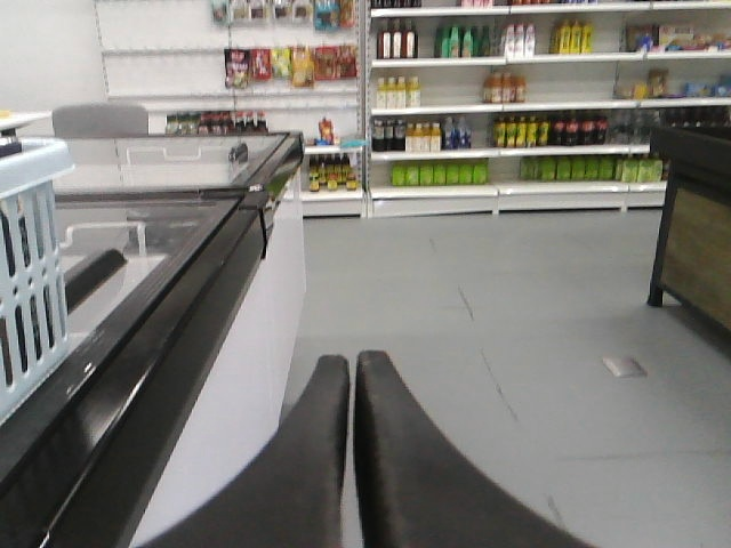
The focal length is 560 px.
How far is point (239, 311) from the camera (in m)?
0.741
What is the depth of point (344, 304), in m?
2.607
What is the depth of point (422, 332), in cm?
231.8
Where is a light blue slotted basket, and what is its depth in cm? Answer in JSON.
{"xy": [34, 337], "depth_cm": 36.7}
